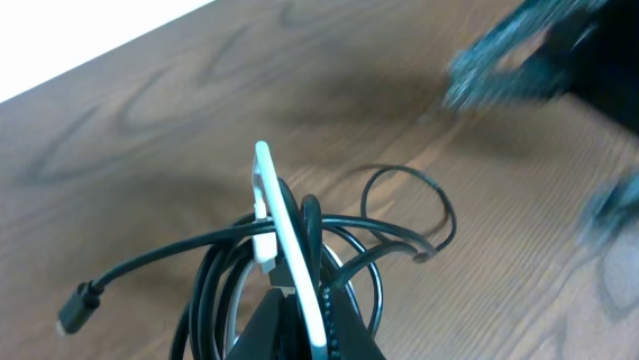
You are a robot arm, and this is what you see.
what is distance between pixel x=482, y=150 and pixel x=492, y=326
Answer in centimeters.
about 19.0 cm
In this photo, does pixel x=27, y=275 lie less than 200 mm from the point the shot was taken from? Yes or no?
no
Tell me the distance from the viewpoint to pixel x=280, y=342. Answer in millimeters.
about 74 mm
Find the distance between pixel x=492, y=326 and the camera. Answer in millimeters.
about 324 mm
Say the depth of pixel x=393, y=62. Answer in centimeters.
about 46.6 cm
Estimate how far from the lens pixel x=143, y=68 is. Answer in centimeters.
about 40.9 cm
